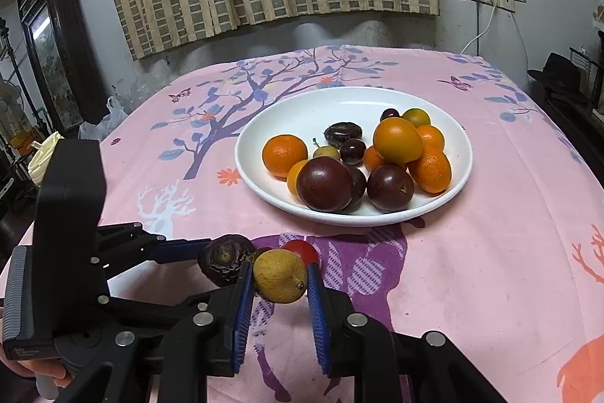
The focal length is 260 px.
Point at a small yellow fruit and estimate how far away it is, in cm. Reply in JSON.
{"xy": [279, 276], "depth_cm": 11.3}
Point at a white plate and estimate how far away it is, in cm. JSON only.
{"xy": [321, 105], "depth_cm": 35.2}
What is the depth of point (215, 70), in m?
0.645
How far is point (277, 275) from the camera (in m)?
0.113
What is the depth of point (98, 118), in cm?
125.2
